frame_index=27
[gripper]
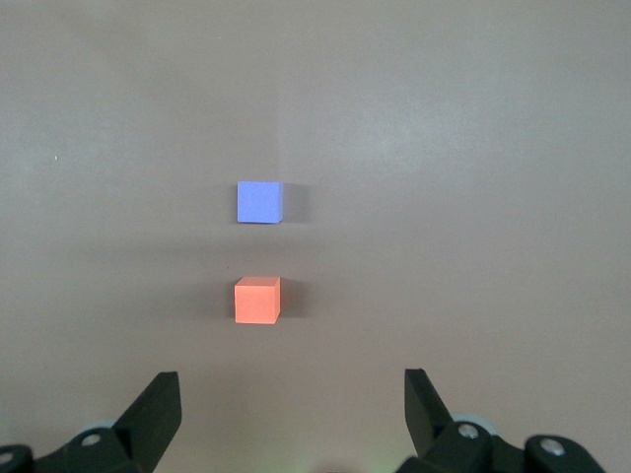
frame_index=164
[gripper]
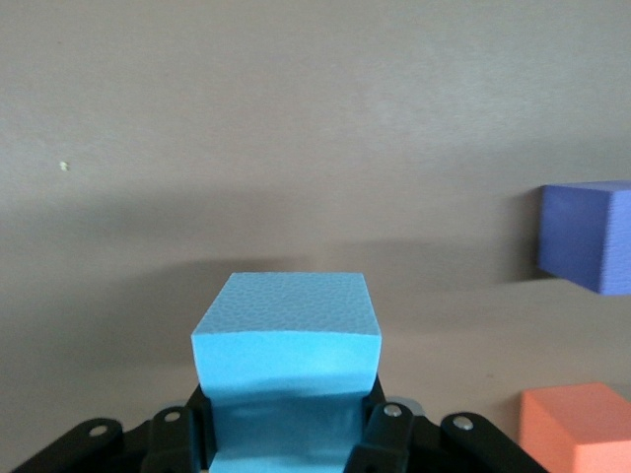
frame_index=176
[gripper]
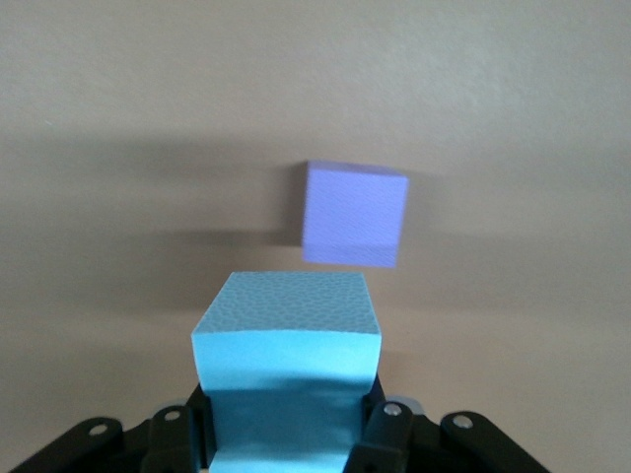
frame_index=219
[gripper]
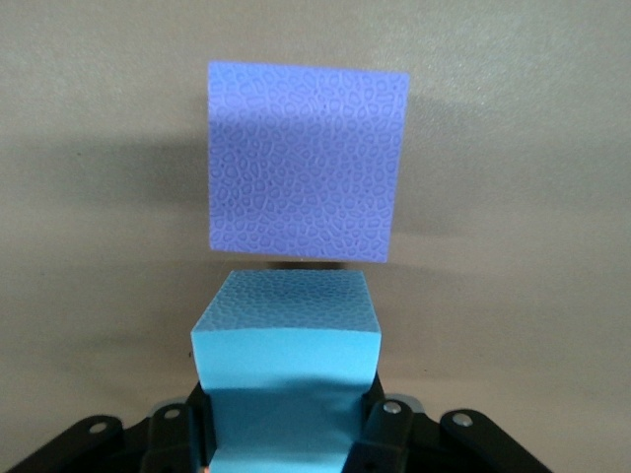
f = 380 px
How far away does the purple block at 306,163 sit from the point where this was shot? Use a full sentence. From where the picture was taken, the purple block at 306,163 is about 115 mm away.
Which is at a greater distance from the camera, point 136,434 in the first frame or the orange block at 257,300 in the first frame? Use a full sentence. For point 136,434 in the first frame versus the orange block at 257,300 in the first frame, the deeper object is the orange block at 257,300 in the first frame.
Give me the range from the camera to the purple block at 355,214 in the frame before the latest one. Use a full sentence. The image puts the purple block at 355,214 in the frame before the latest one at a depth of 232 mm.
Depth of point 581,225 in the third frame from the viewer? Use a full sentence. Seen from the camera, point 581,225 in the third frame lies at a depth of 304 mm.
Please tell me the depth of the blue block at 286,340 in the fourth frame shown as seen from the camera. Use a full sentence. The camera is separated from the blue block at 286,340 in the fourth frame shown by 118 mm.
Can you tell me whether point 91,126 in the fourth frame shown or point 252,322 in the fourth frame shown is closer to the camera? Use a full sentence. Checking point 91,126 in the fourth frame shown against point 252,322 in the fourth frame shown, the one with less depth is point 252,322 in the fourth frame shown.
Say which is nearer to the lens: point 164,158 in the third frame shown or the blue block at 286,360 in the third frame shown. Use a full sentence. Comparing point 164,158 in the third frame shown and the blue block at 286,360 in the third frame shown, the smaller distance from the camera belongs to the blue block at 286,360 in the third frame shown.
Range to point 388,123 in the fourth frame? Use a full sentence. The depth at point 388,123 in the fourth frame is 111 mm.
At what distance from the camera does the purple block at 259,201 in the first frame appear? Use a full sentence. The purple block at 259,201 in the first frame is at a depth of 561 mm.
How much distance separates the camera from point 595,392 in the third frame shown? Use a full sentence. The image puts point 595,392 in the third frame shown at a depth of 357 mm.
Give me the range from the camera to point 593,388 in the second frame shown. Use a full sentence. In camera coordinates, point 593,388 in the second frame shown has a depth of 291 mm.
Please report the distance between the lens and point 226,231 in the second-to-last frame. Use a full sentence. The depth at point 226,231 in the second-to-last frame is 296 mm.
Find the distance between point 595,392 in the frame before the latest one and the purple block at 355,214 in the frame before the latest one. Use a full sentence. The real-world distance between point 595,392 in the frame before the latest one and the purple block at 355,214 in the frame before the latest one is approximately 315 mm.
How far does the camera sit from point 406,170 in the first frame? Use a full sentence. The image puts point 406,170 in the first frame at a depth of 603 mm.
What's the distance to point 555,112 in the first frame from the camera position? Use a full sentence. Relative to the camera, point 555,112 in the first frame sits at a depth of 579 mm.
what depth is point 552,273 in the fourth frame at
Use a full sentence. From where the picture was taken, point 552,273 in the fourth frame is about 187 mm away.
